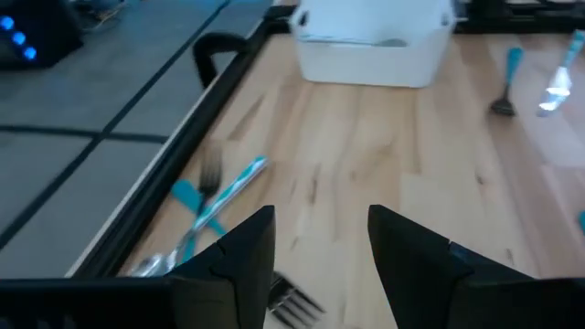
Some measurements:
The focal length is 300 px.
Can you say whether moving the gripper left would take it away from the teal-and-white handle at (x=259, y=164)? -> no
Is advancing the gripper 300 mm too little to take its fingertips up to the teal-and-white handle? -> no
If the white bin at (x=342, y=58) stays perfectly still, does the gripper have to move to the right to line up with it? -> yes
